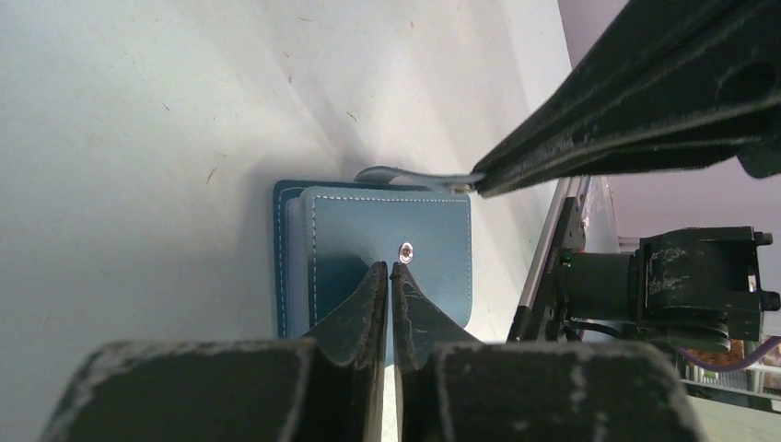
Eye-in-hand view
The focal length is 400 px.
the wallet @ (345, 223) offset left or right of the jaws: 0.6 inches to the left
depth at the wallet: 5.4 inches
